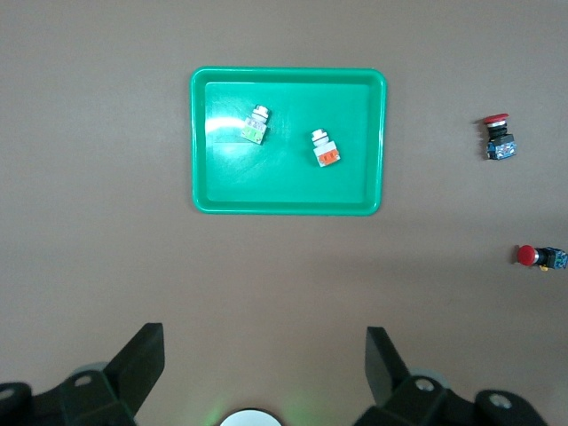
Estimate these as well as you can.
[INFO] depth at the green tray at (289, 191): 63.8 centimetres
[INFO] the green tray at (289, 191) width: 33.7 centimetres
